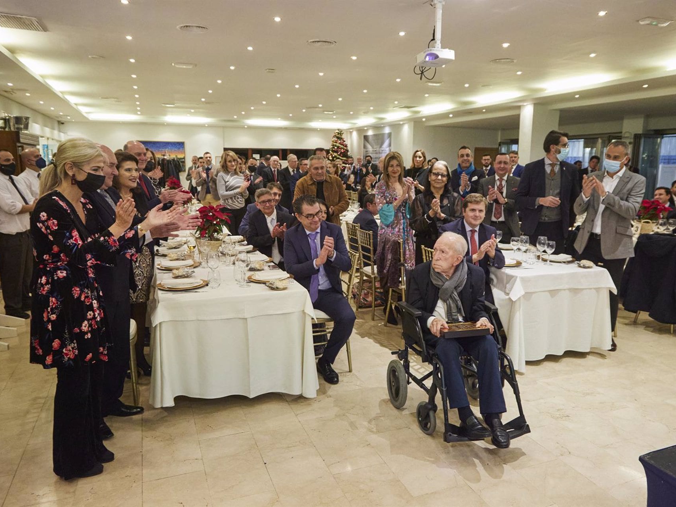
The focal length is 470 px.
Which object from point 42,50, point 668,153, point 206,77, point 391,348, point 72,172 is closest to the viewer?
point 72,172

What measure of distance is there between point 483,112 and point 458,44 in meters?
8.40

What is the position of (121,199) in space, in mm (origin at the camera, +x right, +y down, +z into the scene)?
(-1323, -328, 2913)

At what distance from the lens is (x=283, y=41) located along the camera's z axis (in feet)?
25.8

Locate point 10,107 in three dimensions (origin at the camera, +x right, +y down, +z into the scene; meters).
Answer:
(-8.90, -3.99, 13.07)

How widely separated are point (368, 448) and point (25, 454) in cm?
201

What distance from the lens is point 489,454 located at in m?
2.75

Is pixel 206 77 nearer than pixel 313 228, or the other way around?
pixel 313 228

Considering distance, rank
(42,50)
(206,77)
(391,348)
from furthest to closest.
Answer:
(206,77) → (42,50) → (391,348)

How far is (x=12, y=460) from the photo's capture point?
2.75 metres

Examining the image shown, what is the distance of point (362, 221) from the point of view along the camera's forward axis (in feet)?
18.8

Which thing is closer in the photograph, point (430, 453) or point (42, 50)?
point (430, 453)

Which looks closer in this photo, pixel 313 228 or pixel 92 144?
pixel 92 144

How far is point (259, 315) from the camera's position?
10.4 feet

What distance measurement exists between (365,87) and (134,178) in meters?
10.2

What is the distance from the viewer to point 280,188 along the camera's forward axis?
5858 mm

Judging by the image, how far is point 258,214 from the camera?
4758 millimetres

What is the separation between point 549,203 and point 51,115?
20043mm

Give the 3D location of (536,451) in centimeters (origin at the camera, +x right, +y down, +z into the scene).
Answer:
(119, 119, 278)

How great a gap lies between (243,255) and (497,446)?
2.61 m

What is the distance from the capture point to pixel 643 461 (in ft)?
4.10

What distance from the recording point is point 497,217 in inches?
220

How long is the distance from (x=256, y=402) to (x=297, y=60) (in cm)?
771
